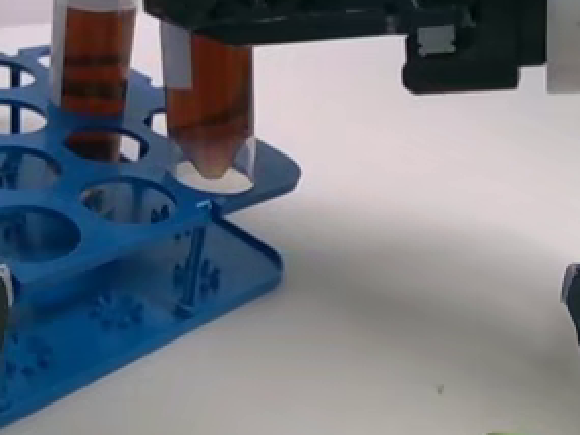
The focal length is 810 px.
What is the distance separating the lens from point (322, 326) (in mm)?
270

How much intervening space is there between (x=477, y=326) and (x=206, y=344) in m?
0.098

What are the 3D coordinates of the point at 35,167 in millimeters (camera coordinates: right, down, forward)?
(-77, -15, 241)

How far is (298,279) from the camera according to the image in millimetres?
292

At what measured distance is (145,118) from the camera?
0.919ft

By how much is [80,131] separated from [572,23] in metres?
0.155

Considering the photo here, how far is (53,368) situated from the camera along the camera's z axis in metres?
0.218

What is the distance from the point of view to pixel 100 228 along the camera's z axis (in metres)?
0.212

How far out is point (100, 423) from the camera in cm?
21.0

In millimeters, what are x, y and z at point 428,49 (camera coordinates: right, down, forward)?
(32, -40, 196)

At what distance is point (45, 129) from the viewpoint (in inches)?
10.07

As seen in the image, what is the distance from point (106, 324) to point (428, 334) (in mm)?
108

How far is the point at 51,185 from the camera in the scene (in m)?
0.226

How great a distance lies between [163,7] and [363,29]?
5.5 cm

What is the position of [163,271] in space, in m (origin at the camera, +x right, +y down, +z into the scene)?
(-0.042, 0.018, 0.264)

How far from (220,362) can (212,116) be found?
0.242ft

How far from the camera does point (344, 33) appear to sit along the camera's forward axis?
0.650 feet
